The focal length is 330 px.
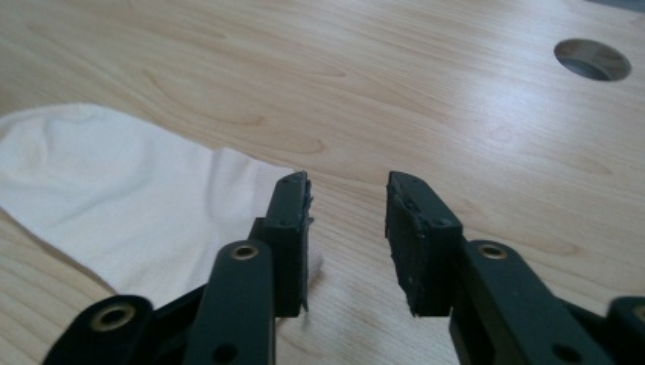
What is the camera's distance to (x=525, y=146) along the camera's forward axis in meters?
0.18

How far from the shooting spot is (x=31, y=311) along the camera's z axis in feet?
0.45

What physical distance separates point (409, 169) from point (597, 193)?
93 mm

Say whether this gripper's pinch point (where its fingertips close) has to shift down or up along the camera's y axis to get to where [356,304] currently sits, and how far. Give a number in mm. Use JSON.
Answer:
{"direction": "down", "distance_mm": 42}

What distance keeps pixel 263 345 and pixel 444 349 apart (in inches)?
4.10

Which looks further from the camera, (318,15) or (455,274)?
(318,15)

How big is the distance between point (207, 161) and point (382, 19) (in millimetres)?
175

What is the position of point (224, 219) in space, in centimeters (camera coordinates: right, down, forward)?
(-4.6, 1.7, 15.9)

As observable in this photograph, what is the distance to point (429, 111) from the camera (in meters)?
0.20

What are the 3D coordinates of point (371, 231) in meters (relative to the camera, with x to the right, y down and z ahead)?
(0.024, 0.023, 0.155)

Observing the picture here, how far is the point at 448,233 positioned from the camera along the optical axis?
0.07 m

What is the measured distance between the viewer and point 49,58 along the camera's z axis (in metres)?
0.23

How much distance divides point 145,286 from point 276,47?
0.17 meters

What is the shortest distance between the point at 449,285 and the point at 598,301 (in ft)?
0.35

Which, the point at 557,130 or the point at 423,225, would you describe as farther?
the point at 557,130

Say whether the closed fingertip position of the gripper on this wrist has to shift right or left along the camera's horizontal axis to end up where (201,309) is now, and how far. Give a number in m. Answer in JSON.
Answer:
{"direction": "left", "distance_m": 0.029}

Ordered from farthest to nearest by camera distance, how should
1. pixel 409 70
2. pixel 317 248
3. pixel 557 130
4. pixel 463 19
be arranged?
pixel 463 19 → pixel 409 70 → pixel 557 130 → pixel 317 248

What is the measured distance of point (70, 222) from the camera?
0.518ft

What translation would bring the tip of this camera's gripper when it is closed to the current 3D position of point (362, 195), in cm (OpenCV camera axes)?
(1.2, -0.2, 5.4)

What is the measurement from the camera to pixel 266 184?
0.17 metres

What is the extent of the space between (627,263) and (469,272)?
5.15 inches

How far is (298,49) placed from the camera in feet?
0.77

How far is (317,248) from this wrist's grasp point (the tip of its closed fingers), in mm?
45

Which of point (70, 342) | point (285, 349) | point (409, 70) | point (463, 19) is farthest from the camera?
point (463, 19)

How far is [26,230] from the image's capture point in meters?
0.16

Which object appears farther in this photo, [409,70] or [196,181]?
[409,70]

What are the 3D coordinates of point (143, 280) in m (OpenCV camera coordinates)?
(-0.078, 0.043, 0.144)
